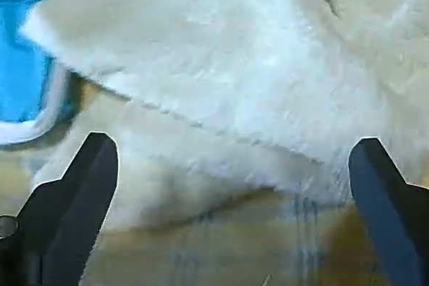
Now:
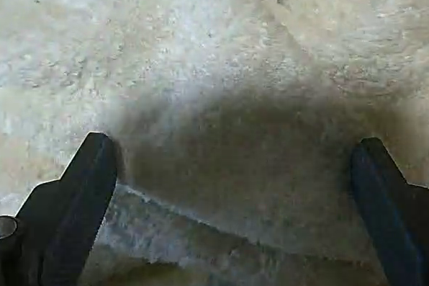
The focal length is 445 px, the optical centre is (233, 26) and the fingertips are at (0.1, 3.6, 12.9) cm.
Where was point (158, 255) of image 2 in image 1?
[261, 182]
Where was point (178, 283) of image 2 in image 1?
[275, 200]
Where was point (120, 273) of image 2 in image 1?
[235, 197]
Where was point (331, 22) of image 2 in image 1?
[370, 27]
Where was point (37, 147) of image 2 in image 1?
[179, 111]
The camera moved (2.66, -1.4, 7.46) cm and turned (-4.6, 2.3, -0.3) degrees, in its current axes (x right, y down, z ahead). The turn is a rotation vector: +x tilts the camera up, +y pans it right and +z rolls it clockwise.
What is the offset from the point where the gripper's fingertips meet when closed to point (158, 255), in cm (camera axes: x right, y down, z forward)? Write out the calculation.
Same point in image 1: (261, 182)
Lens distortion: too large to triangulate
Depth ≈ 11.3 cm
Right of the camera ≈ -2.1 cm
Down from the camera ≈ 6.5 cm
Offset = (right, down, depth) − fingertips = (-2.1, 6.5, 11.3) − (0.1, 3.6, 12.9) = (-2.2, 2.9, -1.6) cm
Between the fingers? no
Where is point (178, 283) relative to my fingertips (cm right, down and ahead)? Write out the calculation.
Same point in image 1: (275, 200)
Lens distortion: too large to triangulate
Depth ≈ 11.4 cm
Right of the camera ≈ -1.6 cm
Down from the camera ≈ 7.5 cm
Offset = (right, down, depth) − fingertips = (-1.6, 7.5, 11.4) − (0.1, 3.6, 12.9) = (-1.7, 3.9, -1.5) cm
Between the fingers? no
